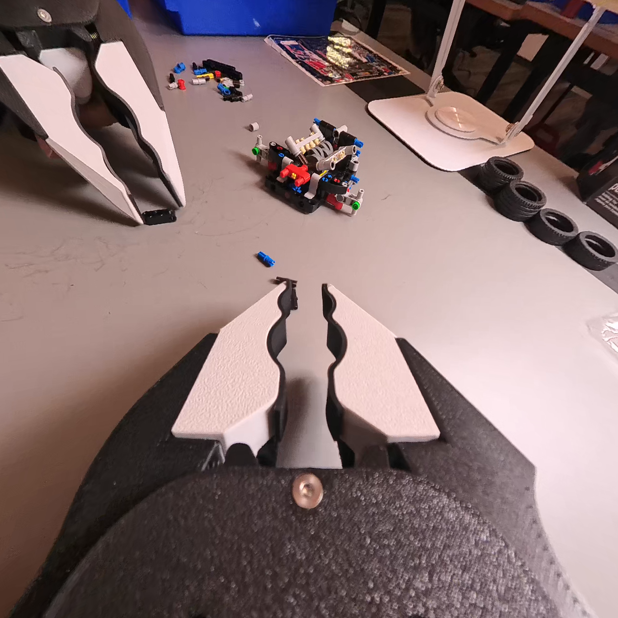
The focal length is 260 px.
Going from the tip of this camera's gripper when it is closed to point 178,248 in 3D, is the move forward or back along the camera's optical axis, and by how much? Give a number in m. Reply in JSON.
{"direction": "forward", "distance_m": 0.047}

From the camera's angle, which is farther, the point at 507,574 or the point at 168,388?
the point at 168,388

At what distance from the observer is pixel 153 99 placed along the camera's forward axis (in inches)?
7.22

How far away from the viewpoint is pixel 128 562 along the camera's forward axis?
41 millimetres

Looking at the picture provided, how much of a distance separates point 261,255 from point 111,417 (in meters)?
0.14

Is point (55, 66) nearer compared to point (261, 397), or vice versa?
point (261, 397)

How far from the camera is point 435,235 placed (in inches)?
9.99

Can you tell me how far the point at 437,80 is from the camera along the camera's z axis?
0.39 metres

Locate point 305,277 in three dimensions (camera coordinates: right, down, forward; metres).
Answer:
(-0.003, -0.025, 0.205)

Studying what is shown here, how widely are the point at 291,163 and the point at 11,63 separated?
17.6 cm

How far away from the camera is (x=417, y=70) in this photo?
0.48 metres

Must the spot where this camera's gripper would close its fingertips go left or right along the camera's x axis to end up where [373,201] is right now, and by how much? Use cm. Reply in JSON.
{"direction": "right", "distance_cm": 6.6}

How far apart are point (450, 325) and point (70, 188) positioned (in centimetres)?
32.6

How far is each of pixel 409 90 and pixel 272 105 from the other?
249 millimetres

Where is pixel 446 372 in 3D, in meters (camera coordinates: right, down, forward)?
(0.097, 0.044, 0.182)

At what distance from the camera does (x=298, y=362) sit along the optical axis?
0.17 meters

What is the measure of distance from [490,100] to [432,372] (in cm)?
282.3

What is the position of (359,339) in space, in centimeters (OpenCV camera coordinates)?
(1.8, 1.1, 9.3)

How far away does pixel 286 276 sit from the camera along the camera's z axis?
0.20 metres

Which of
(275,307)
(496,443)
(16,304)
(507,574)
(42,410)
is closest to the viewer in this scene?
(507,574)

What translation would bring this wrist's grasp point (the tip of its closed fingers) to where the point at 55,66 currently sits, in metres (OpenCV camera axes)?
(-0.167, -0.146, 0.018)

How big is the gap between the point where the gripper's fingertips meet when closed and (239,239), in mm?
94

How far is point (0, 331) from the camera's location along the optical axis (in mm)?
151

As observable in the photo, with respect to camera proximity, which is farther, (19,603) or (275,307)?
(275,307)

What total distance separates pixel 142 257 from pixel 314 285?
129 mm

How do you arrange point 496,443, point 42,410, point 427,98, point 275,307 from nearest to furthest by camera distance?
point 496,443 < point 275,307 < point 42,410 < point 427,98

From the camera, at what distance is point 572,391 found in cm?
19.0
